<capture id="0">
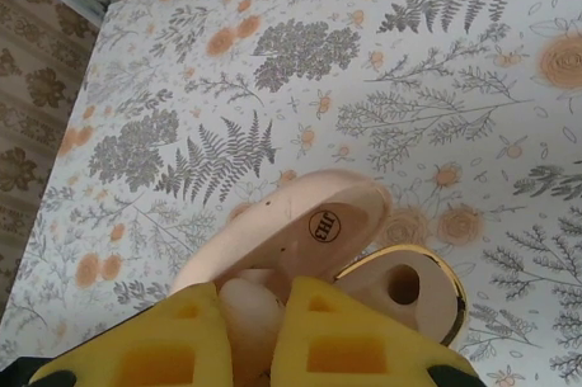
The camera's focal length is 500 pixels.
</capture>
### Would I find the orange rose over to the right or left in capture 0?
Right

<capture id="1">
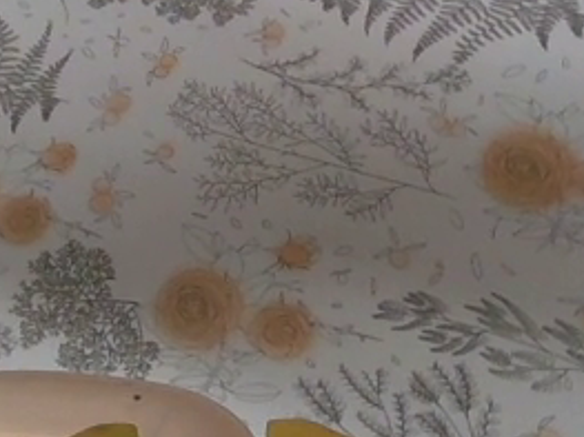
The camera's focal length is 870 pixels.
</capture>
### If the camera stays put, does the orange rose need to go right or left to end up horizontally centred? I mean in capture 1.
Right

